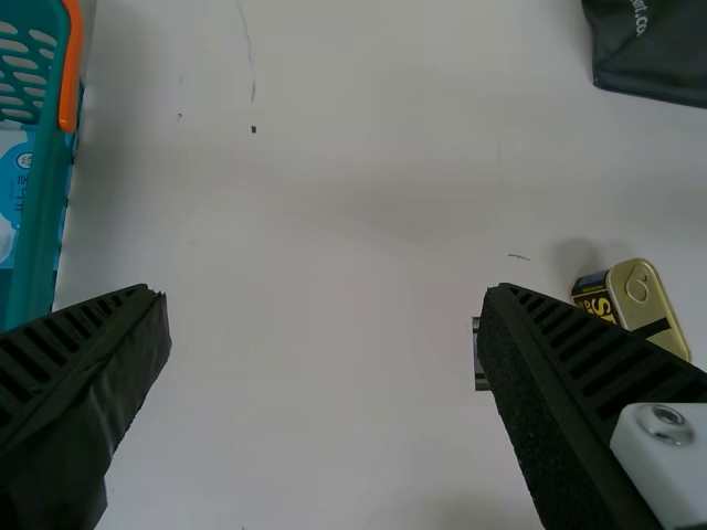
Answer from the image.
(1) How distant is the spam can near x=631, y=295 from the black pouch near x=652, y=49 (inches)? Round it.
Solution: 10
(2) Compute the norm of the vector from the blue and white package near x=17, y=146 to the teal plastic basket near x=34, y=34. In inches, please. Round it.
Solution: 4
